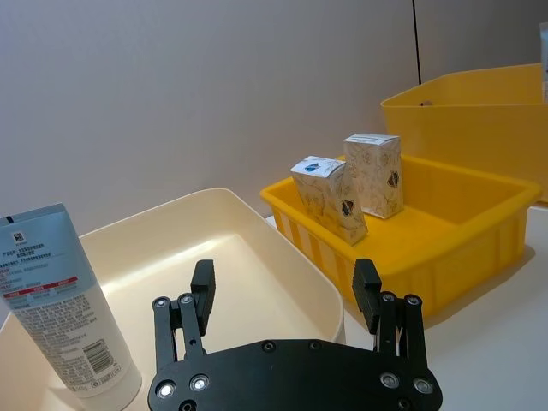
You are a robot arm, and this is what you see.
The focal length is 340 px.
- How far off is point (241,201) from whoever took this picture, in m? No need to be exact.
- Depth: 0.41 m.
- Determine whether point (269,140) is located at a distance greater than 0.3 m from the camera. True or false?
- true
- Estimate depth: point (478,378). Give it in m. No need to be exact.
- Depth: 0.23 m.
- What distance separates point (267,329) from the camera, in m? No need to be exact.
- About 0.31 m from the camera.
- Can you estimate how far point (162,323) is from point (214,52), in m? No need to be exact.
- I'd say 0.38 m.
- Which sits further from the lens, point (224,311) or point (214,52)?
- I'd go with point (214,52).
